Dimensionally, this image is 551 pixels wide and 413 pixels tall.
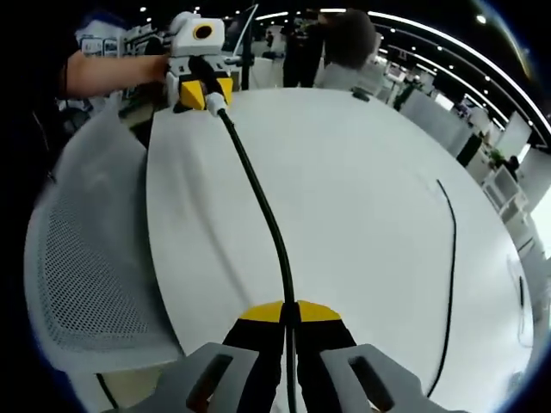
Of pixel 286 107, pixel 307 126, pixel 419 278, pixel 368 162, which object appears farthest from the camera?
pixel 286 107

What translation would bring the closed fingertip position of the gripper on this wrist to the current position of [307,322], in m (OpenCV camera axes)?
(0.008, -0.009, -0.049)

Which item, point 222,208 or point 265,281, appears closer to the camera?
point 265,281

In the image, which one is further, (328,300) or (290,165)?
(290,165)

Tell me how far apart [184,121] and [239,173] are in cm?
29.5

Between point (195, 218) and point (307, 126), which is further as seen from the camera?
point (307, 126)

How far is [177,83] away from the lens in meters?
0.149

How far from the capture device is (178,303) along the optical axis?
0.530 ft

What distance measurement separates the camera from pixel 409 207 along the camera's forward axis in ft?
0.983

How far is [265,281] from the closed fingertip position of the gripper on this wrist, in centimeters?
7.4

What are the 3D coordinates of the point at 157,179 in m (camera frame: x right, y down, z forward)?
(-0.225, -0.061, 0.267)

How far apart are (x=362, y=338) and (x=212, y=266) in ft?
0.641

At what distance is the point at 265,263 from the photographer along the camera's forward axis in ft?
0.679

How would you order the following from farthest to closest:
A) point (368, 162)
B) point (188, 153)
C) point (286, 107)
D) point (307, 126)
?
point (286, 107) > point (307, 126) > point (368, 162) > point (188, 153)

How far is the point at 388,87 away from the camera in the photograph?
7.883 ft

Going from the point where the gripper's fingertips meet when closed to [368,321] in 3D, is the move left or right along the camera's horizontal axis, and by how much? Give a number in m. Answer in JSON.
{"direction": "right", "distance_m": 0.099}

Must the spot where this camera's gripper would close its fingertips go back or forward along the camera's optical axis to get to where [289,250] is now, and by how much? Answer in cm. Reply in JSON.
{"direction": "forward", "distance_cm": 9.6}

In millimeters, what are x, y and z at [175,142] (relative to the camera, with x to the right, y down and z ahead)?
(-244, -162, 340)

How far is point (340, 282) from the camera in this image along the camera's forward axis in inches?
7.93

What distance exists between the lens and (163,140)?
34.4 cm

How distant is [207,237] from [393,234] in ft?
0.913

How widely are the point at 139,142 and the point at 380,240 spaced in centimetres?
52.9

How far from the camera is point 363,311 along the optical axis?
18.1 centimetres

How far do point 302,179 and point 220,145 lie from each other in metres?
0.183

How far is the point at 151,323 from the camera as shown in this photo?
0.474 feet

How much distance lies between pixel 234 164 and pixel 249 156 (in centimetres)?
3.6

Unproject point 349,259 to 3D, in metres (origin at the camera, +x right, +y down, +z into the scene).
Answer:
(0.087, 0.060, 0.222)
